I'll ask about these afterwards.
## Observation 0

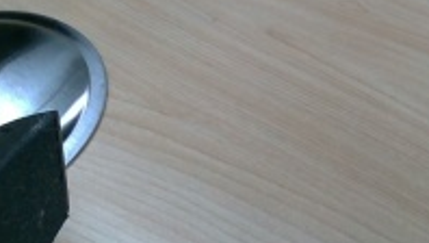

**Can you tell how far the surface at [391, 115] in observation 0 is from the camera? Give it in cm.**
27.2 cm.

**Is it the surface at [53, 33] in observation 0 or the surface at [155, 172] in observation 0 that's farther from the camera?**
The surface at [53, 33] in observation 0.

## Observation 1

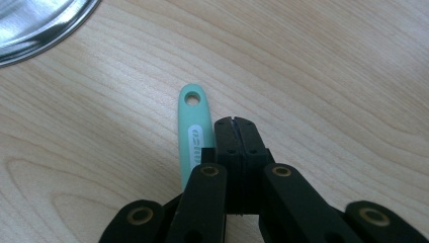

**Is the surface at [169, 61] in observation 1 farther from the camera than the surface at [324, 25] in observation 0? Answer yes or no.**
No.

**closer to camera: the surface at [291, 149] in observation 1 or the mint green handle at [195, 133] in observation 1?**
The mint green handle at [195, 133] in observation 1.

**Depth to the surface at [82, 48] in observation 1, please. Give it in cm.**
12.3 cm.

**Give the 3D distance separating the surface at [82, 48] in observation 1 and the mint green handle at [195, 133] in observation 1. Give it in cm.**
8.6 cm.

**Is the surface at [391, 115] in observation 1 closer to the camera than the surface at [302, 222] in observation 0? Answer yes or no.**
Yes.

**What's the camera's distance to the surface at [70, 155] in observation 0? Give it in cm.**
25.0 cm.

